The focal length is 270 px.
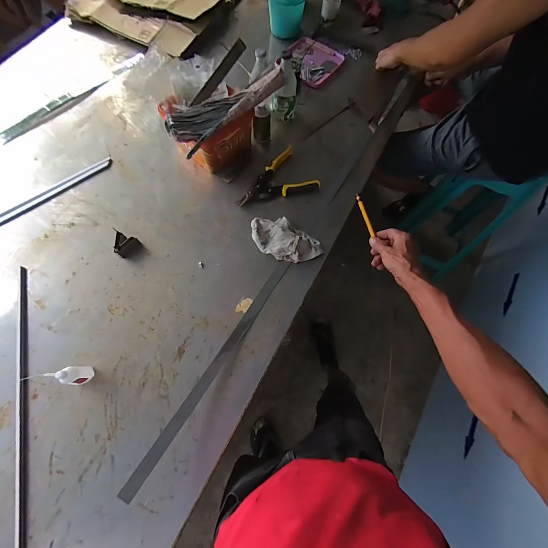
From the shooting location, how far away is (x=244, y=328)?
0.625m

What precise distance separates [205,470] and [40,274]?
587 mm

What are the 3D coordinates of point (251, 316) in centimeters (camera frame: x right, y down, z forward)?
(-5.2, 9.8, 63.4)

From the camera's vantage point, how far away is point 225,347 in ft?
2.012

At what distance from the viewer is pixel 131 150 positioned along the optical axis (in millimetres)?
780

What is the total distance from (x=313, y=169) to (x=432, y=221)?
46.45 inches

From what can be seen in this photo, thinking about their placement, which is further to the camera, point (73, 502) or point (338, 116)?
point (338, 116)

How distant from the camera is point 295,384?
133.3cm

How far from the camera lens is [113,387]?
22.77 inches

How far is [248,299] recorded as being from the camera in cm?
64.9

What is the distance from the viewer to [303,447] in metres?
0.554

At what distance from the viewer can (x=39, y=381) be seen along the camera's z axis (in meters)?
0.588

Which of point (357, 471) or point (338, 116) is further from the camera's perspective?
point (338, 116)

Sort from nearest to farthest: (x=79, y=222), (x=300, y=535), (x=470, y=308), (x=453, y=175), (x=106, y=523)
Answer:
(x=300, y=535) < (x=106, y=523) < (x=79, y=222) < (x=453, y=175) < (x=470, y=308)

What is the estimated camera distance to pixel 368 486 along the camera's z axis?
358 millimetres

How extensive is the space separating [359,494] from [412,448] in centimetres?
112.8

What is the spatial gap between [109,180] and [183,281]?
0.370 metres

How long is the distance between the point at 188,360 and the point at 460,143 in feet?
3.218

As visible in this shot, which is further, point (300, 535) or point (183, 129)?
point (183, 129)

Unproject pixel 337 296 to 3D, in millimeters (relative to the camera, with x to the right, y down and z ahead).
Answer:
(351, 127, 1500)

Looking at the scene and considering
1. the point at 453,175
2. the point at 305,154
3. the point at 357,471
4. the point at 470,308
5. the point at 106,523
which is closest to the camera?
the point at 357,471

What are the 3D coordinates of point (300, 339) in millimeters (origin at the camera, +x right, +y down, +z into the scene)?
(133, 333, 1386)

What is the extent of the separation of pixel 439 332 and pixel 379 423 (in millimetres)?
1072
